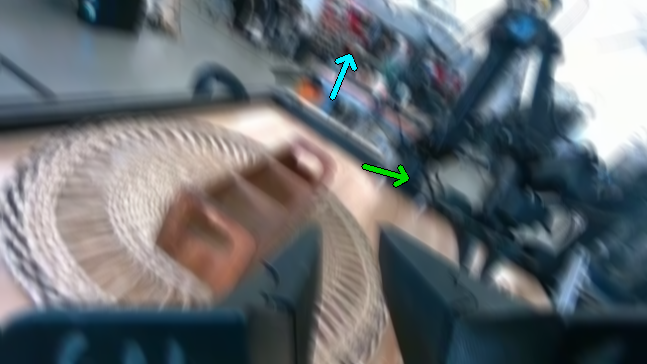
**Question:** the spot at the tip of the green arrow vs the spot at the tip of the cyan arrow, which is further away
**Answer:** The spot at the tip of the cyan arrow.

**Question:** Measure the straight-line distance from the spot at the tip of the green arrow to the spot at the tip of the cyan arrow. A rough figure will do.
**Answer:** 404 cm.

